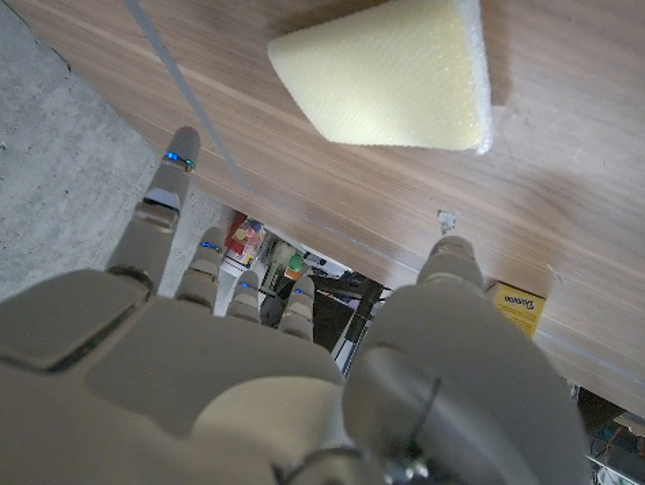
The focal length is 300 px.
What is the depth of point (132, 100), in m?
0.398
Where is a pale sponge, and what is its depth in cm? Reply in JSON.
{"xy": [381, 70], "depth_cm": 13.3}
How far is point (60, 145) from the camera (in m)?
0.434
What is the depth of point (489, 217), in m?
0.230
